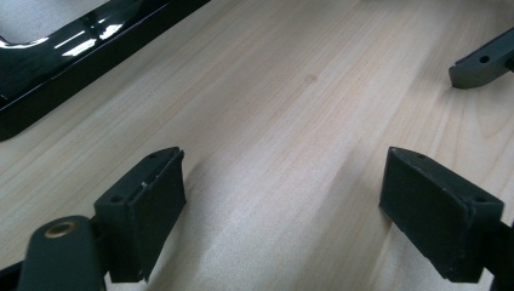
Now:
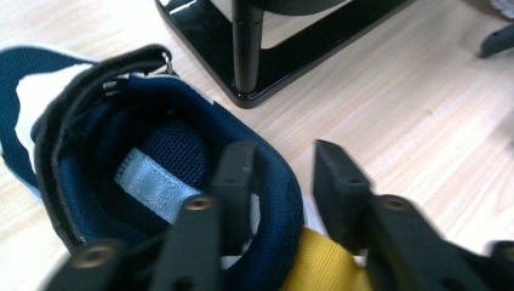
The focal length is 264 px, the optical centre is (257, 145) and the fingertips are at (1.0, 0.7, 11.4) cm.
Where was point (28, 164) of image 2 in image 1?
out of view
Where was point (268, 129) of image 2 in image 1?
[33, 166]
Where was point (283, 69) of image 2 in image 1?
[48, 69]
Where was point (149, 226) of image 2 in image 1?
out of view
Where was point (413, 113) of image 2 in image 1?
[288, 84]
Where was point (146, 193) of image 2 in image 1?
out of view
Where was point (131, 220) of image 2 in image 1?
out of view
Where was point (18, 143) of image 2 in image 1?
out of view
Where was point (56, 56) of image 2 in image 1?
out of view
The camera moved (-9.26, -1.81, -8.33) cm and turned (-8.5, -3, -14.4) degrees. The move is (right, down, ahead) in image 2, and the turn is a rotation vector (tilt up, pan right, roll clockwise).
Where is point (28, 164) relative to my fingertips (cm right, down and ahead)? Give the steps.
In image 1: out of view, so can't triangulate
Depth by eye ≈ 16.6 cm
Right of the camera ≈ -14.6 cm
Down from the camera ≈ 1.2 cm
From the fingertips = (right, down, depth) − fingertips = (-14.6, 1.2, 16.6) − (1.0, 0.7, 11.4) = (-15.6, 0.5, 5.2) cm
Would closing now pinch that exact spot? no
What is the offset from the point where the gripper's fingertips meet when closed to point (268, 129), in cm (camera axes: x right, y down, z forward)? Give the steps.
In image 1: (33, 166)
Lens distortion: small
With the camera's turn undone = (33, 166) rotated by (8.5, 3, 14.4) degrees = (59, 74)
Disparity in x = 59 − 268 = -209 px
Pixels from centre = 59 − 257 = -198 px
Depth = (focal length × move right − pixels from centre × move ahead) ÷ disparity = (264 × (-9.26) − (-198) × (-8.33)) ÷ (-209) = (-2444.64 − 1649.34) ÷ (-209) = -4093.98 ÷ (-209) = 19.6 cm
Right of the camera = (x − centre x) × depth ÷ focal length = (268 − 257) × 19.6 ÷ 264 = 0.8 cm
Down from the camera = (y − centre y) × depth ÷ focal length = (129 − 145) × 19.6 ÷ 264 = -1.2 cm
From the fingertips = (right, down, depth) − fingertips = (0.8, -1.2, 19.6) − (1.0, 0.7, 11.4) = (-0.2, -1.9, 8.2) cm
Would closing now pinch that exact spot? no
